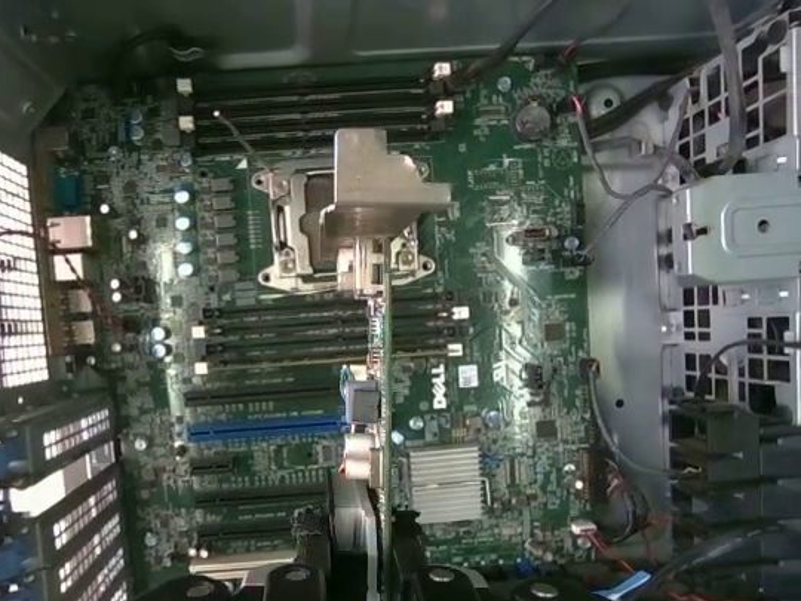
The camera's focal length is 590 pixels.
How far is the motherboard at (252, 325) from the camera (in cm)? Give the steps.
Real size ~ 30.3 cm
Edges: (65, 338), (585, 304)
Size in the image = sqrt((585 - 65)**2 + (338 - 304)**2) = 521 px
Depth = focal length * real size / size in the image = 590 * 30.3 / 521 = 34.3 cm
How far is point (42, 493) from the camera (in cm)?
25.1
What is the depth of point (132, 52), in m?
0.307
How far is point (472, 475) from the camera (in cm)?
34.8
